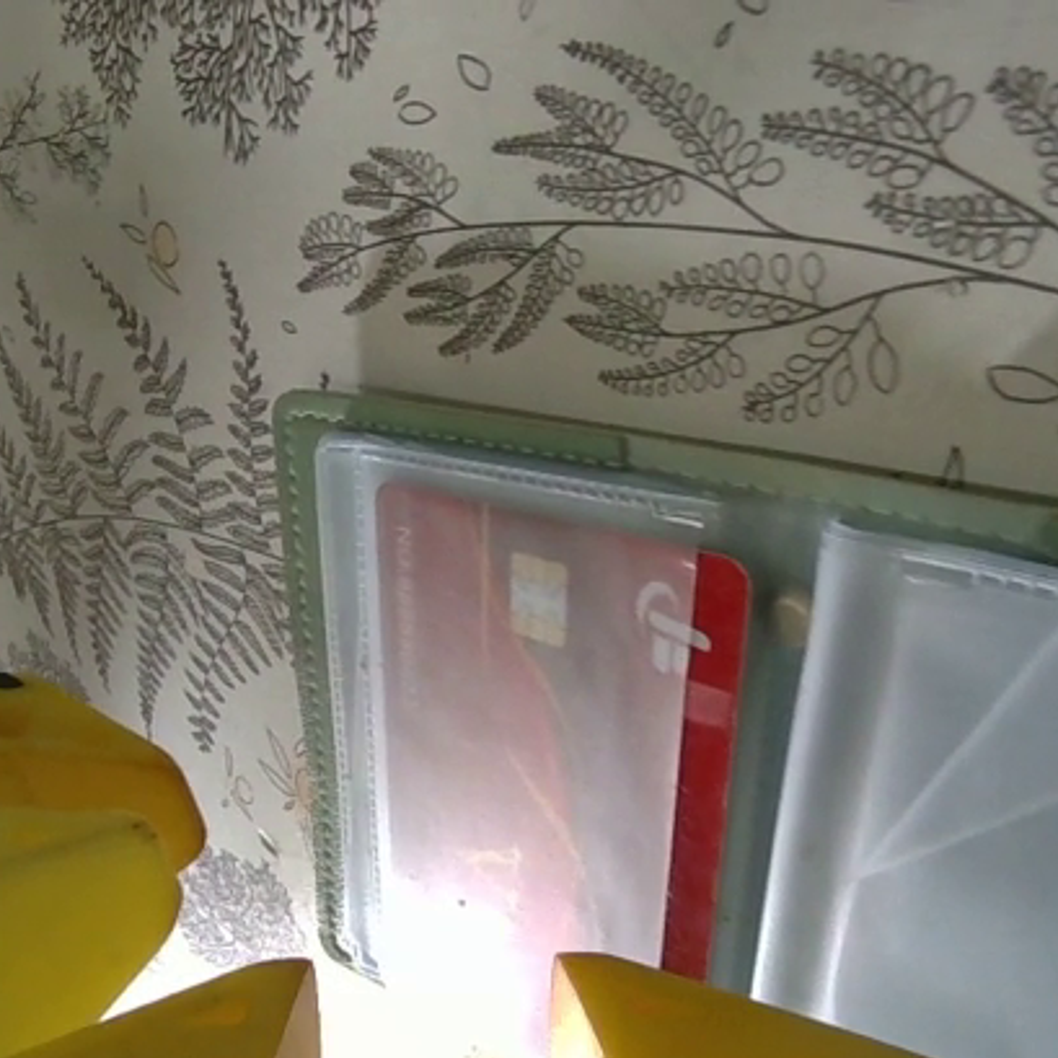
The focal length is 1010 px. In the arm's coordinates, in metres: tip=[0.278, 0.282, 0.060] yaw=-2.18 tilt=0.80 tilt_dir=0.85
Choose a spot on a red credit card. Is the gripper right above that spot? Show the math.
Red credit card: pixel (544, 728)
Spot straight below the gripper: (674, 832)
Error right in the picture ≈ -0.019 m
Error up in the picture ≈ 0.008 m
Picture right, in the arm's axes = (cos(yaw), sin(yaw)) = (cos(-2.18), sin(-2.18)) = (-0.572, -0.820)
Picture up, in the arm's axes = (-sin(yaw), cos(yaw)) = (0.820, -0.572)
Move = error right × picture right + error up × picture up = -0.019 × (-0.572, -0.820) + 0.008 × (0.820, -0.572) = (0.017, 0.011) m
Target = tip + move = (0.278, 0.282) + (0.017, 0.011) = (0.295, 0.293) m
Distance to move = √(0.017² + 0.011²) = 0.02025 m
Lined up (within 0.02 m)? 0.02025 ≥ 0.02, so no
